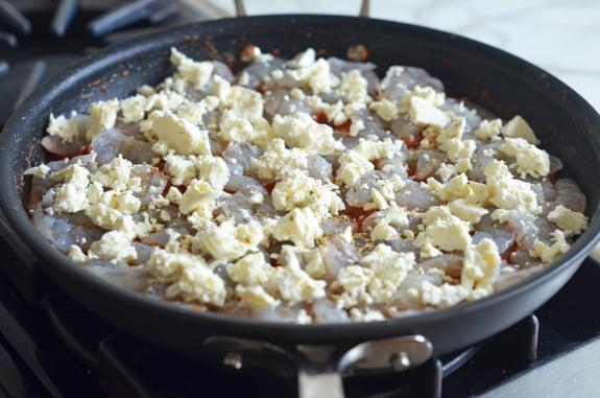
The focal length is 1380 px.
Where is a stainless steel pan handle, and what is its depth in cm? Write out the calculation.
Location: (321, 358)
Edge pixels: (205, 356), (428, 358)
Apparent size = √((428 - 205)² + (358 - 356)²) = 223 px
True size ≈ 8.6 cm
Distance = focal length × true size / apparent size = 1380 × 8.6 / 223 = 53.2 cm
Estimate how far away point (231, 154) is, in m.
0.671
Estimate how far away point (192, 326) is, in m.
0.541
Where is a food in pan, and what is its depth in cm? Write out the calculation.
Location: (301, 193)
Edge pixels: (25, 172), (584, 206)
Apparent size = √((584 - 25)² + (206 - 172)²) = 560 px
True size ≈ 26.0 cm
Distance = focal length × true size / apparent size = 1380 × 26.0 / 560 = 64.1 cm
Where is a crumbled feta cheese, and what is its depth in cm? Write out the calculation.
Location: (305, 134)
Edge pixels: (272, 120), (340, 147)
Apparent size = √((340 - 272)² + (147 - 120)²) = 73 px
True size ≈ 3.6 cm
Distance = focal length × true size / apparent size = 1380 × 3.6 / 73 = 68.1 cm
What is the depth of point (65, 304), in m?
0.647
